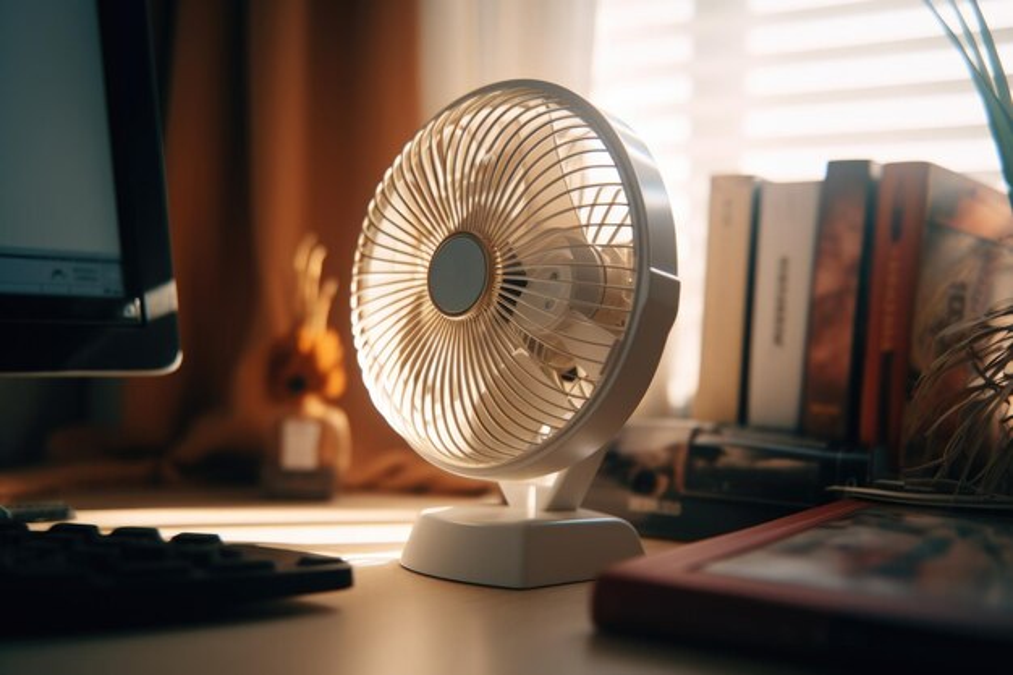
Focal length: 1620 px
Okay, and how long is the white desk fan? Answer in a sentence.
That's around 29.5 cm.
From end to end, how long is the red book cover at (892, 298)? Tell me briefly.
Roughly 19.9 cm.
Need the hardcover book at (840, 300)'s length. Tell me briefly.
Approximately 19.6 cm.
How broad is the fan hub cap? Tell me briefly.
Probably around 4.8 cm.
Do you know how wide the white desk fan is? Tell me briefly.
Close to 18.4 cm.
